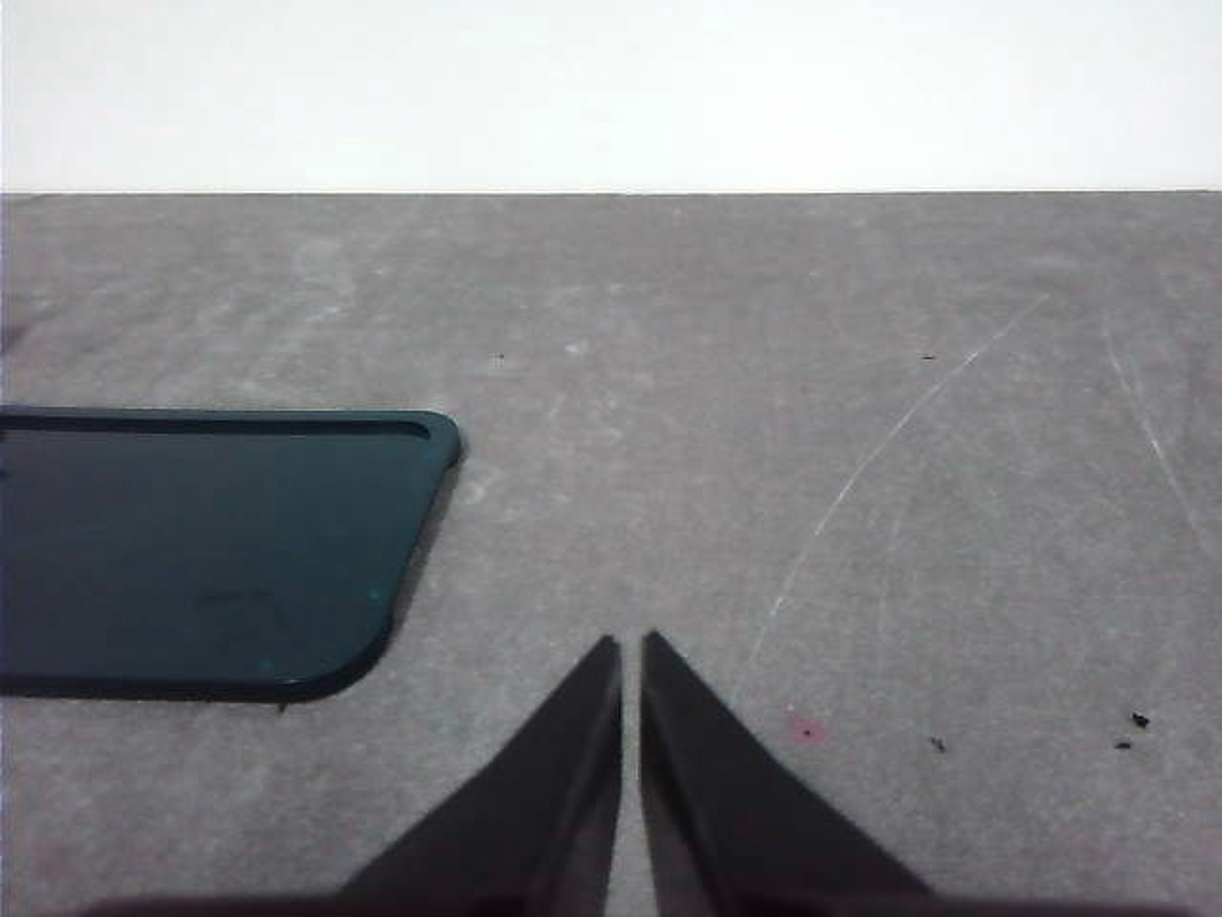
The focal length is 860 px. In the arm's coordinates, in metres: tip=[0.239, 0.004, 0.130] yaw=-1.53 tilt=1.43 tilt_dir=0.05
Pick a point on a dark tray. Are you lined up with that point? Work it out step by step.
Dark tray: at (193, 554)
Spot straight below the gripper: below the picture
Gap right in the picture ~ -0.166 m
Gap up in the picture ~ 0.167 m
Picture right, in the arm's axes = (cos(yaw), sin(yaw)) = (cos(-1.53), sin(-1.53)) = (0.041, -0.999)
Picture up, in the arm's axes = (-sin(yaw), cos(yaw)) = (0.999, 0.041)
Move = gap right * picture right + gap up * picture up = -0.166 * (0.041, -0.999) + 0.167 * (0.999, 0.041) = (0.160, 0.173) m
Target = tip + move = (0.239, 0.004) + (0.160, 0.173) = (0.399, 0.177) m
Length of the move = sqrt(0.160**2 + 0.173**2) = 0.236 m
Lined up (within 0.02 m)? 0.236 >= 0.02, so no
